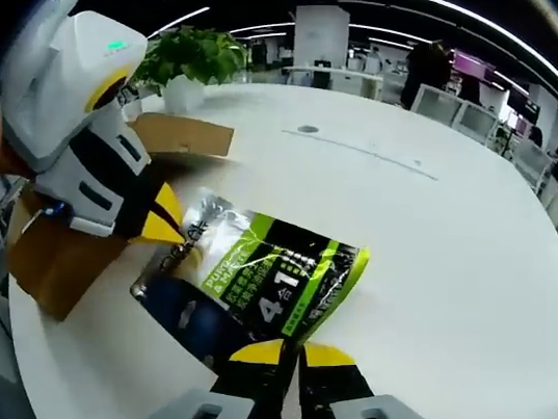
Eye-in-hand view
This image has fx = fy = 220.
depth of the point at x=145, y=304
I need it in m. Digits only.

0.138

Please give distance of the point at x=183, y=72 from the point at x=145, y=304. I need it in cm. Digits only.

58.3

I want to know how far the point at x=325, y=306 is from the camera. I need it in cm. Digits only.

12.3

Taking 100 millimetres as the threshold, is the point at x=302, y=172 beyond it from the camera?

Yes.

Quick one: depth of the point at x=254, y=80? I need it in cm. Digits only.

455.9

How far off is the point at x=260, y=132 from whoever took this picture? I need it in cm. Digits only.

39.9

